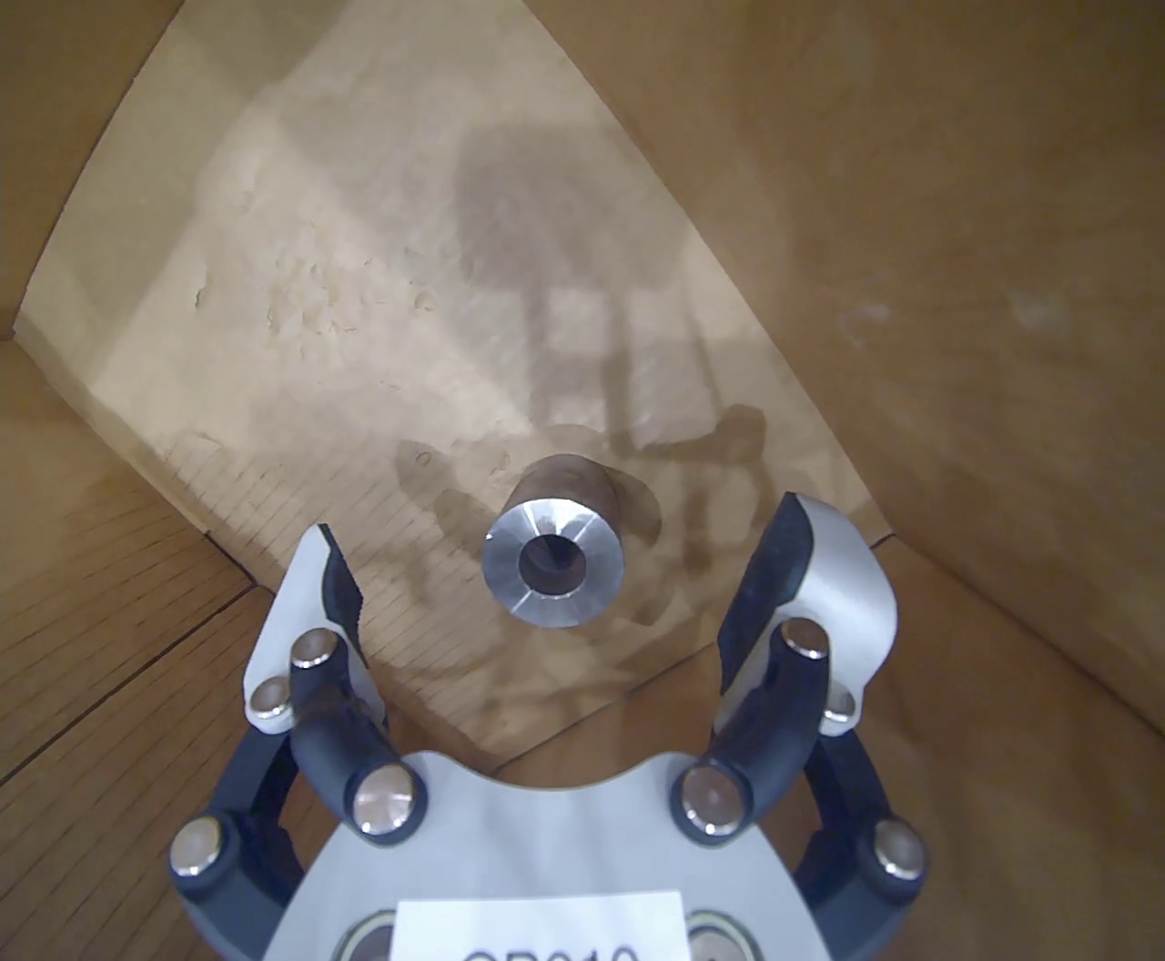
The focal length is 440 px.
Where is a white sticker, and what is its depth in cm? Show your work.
Pixel: (612, 925)
Edges: (394, 925), (684, 925)
Apparent size = 684 - 394 = 290 px
Real size ≈ 3.2 cm
Depth = focal length · real size / apparent size = 440 · 3.2 / 290 = 4.9 cm
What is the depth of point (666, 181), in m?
0.13
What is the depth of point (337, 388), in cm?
15.8
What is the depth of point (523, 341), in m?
0.15
